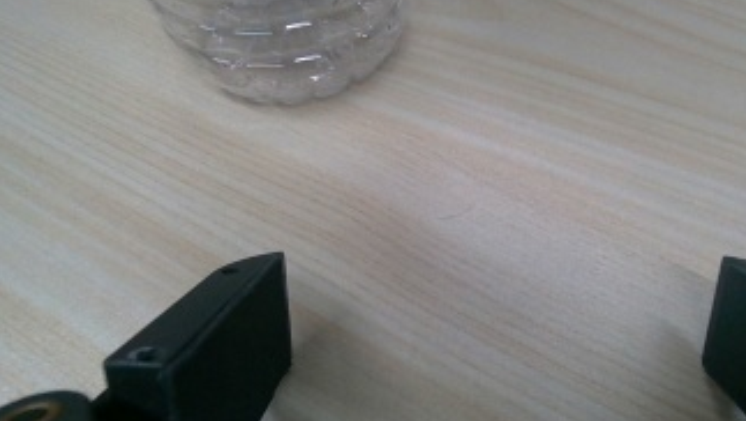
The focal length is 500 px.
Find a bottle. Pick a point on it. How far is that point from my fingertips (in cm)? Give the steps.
Where the fingertips would meet: at (486, 269), depth ≈ 11.2 cm
Bottle: at (289, 26), depth ≈ 10.9 cm
Ahead = object depth - fingertip depth = 10.9 - 11.2 = -0.3 cm
Right of the fingertips ≈ -4.3 cm
Down from the fingertips ≈ -5.3 cm
Straight-line distance = √(ahead² + right² + down²) = √((-0.3)² + (-4.3)² + (-5.3)²) = 6.8 cm
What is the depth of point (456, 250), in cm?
11.3
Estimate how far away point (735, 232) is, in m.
0.116
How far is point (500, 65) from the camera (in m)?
0.141
